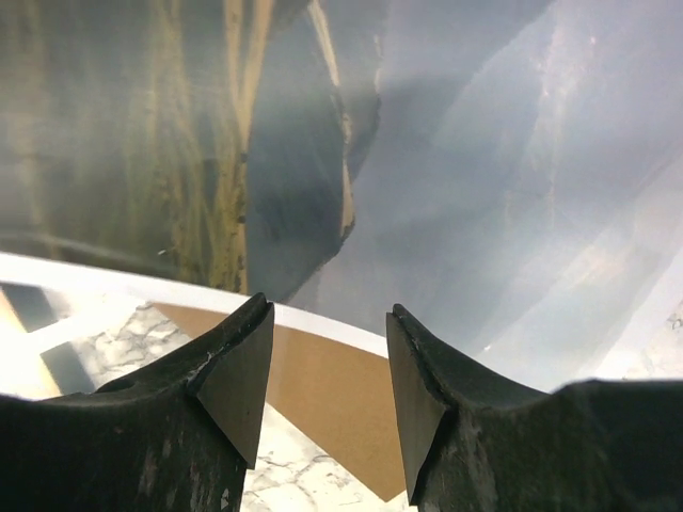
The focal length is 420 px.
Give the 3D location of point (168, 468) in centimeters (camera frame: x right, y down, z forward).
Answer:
(-2.8, 3.3, 6.4)

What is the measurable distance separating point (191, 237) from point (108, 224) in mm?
61

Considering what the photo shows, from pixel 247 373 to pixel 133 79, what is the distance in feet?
0.634

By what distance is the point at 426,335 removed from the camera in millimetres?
109

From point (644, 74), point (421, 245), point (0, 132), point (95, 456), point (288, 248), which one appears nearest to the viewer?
point (95, 456)

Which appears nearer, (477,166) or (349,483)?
(477,166)

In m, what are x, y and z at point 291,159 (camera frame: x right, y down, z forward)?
(-0.027, -0.052, 0.217)

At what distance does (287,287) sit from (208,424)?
162mm

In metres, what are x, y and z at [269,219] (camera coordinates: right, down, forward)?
(-0.042, -0.022, 0.232)

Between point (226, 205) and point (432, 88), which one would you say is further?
point (226, 205)

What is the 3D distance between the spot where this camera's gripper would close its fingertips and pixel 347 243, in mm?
80

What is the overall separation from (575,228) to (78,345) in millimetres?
343

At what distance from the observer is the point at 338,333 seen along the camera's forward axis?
9.59 inches

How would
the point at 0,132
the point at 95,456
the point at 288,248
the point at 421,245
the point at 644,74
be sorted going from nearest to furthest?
the point at 95,456, the point at 644,74, the point at 421,245, the point at 288,248, the point at 0,132

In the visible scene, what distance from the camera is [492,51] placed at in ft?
0.579

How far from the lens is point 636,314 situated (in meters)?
0.196

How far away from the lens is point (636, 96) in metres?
0.168

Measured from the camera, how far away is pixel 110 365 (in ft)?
1.028

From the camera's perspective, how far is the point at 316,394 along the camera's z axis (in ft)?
0.863

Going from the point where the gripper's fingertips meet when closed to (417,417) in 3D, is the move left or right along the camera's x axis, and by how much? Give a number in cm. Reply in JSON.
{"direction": "right", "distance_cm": 2.1}

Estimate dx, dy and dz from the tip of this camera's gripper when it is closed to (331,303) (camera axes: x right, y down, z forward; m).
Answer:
(-0.002, 0.006, 0.089)

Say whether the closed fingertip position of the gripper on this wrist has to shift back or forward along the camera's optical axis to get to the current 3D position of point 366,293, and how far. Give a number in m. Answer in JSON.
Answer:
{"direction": "forward", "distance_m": 0.081}

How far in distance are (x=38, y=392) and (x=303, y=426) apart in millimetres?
243

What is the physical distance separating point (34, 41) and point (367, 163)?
19.9 cm

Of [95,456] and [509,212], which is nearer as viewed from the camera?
[95,456]

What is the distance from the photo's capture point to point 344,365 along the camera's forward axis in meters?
0.250

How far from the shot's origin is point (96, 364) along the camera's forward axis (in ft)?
1.042
